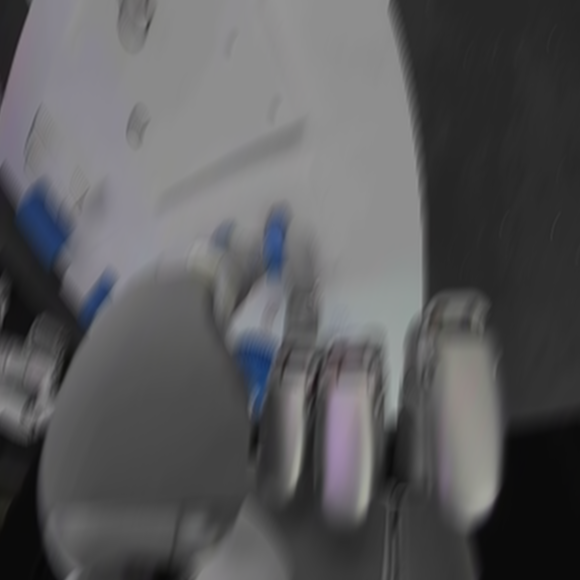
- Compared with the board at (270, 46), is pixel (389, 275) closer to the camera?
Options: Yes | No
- No
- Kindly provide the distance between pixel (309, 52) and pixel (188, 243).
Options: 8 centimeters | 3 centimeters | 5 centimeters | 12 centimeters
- 12 centimeters
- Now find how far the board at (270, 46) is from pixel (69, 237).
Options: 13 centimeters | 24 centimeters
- 24 centimeters
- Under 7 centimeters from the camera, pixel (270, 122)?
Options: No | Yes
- No
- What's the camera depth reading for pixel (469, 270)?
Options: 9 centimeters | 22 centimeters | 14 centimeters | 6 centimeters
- 14 centimeters
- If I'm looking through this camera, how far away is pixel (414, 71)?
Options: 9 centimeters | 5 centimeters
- 9 centimeters
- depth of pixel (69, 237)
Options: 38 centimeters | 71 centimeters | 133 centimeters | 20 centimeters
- 20 centimeters
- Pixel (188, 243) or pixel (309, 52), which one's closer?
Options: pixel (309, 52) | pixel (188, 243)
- pixel (309, 52)
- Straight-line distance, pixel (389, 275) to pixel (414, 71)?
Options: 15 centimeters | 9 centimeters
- 9 centimeters
